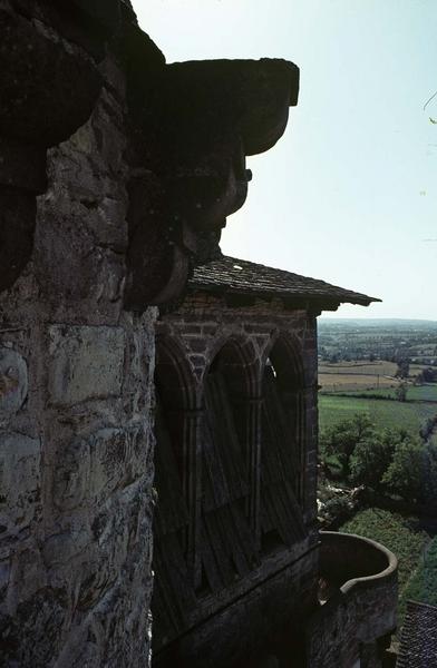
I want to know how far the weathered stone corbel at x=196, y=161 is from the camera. Approximately 474.8 centimetres.
